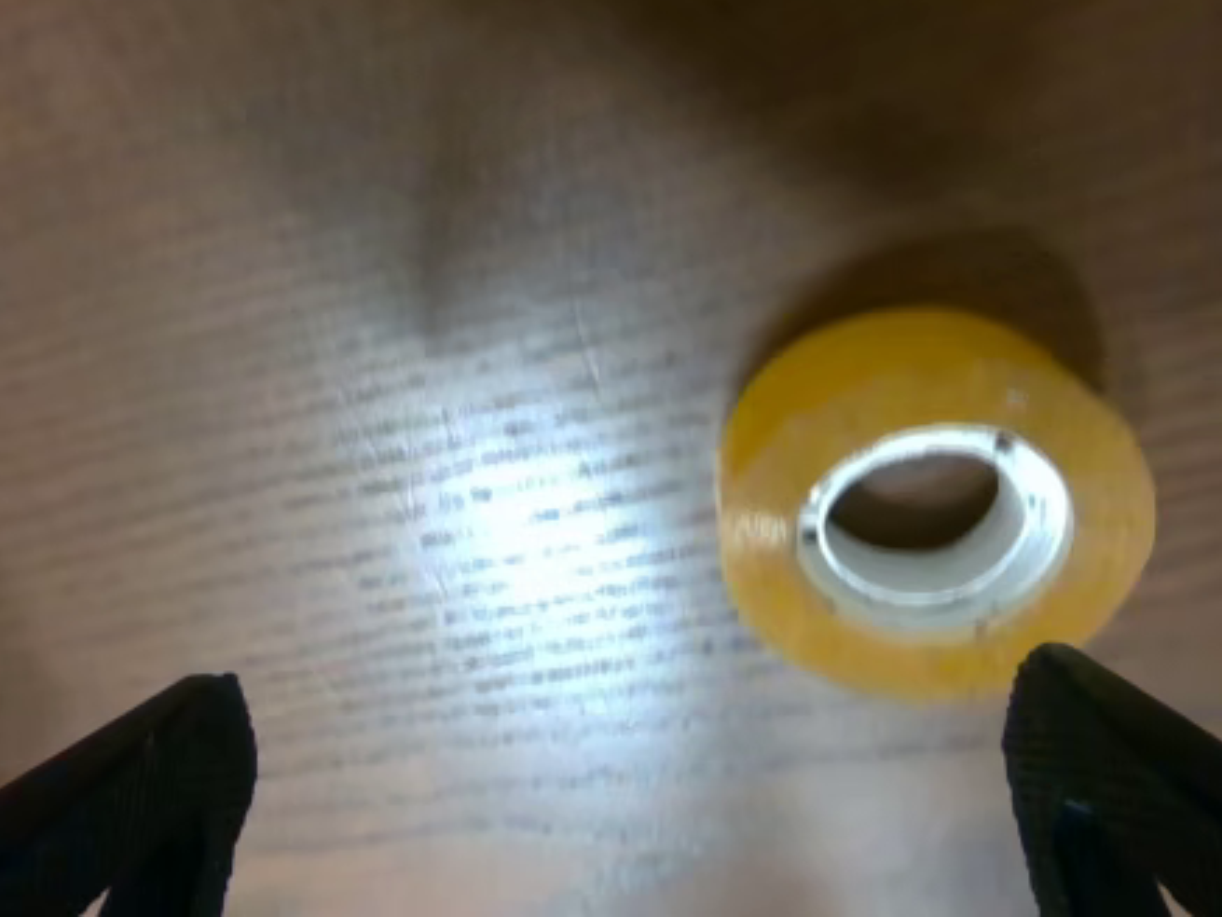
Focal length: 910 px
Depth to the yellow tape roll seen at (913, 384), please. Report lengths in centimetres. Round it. The yellow tape roll seen at (913, 384) appears at a camera distance of 11 cm.
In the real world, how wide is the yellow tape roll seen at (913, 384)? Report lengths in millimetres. Width-wise, the yellow tape roll seen at (913, 384) comes in at 56 mm.
